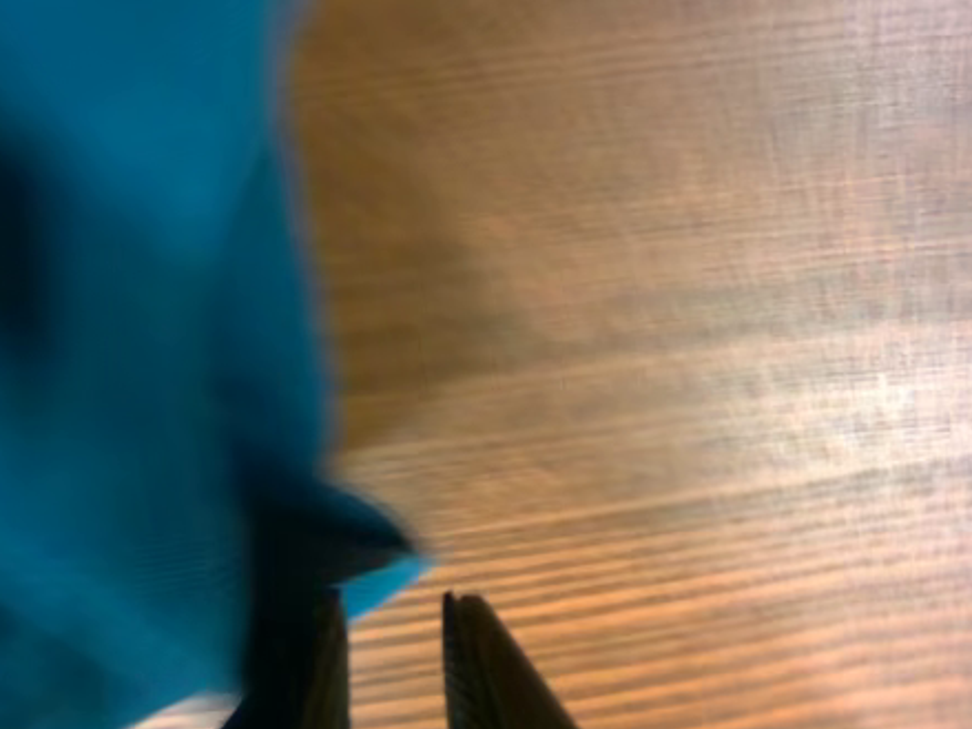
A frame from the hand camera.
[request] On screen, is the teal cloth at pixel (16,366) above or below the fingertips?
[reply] above
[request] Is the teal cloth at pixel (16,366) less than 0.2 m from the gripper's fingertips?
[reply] yes
